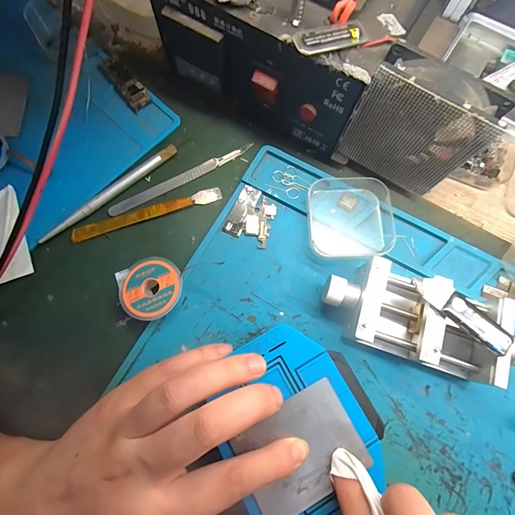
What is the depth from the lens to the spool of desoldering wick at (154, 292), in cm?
21.9
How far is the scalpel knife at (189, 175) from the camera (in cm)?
24.8
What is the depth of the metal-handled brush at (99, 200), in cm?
23.9
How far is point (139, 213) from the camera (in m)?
0.23
